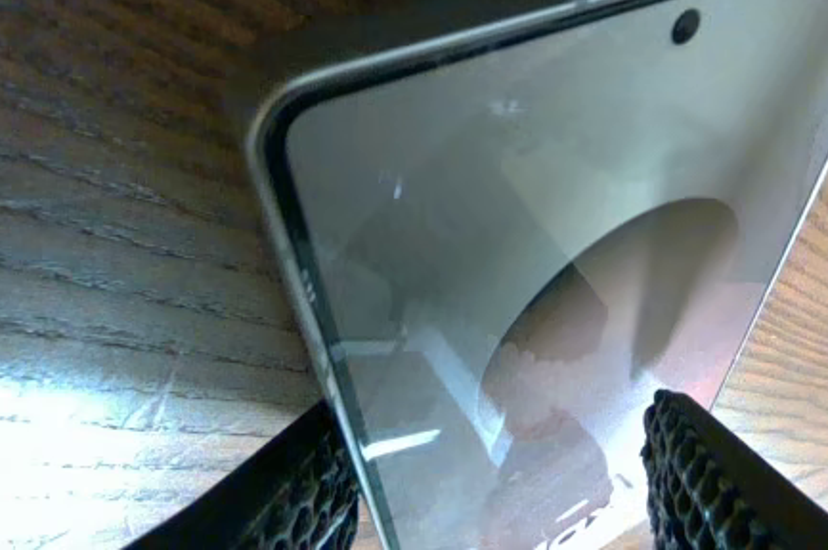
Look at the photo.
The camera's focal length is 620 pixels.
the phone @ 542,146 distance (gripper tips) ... 5 centimeters.
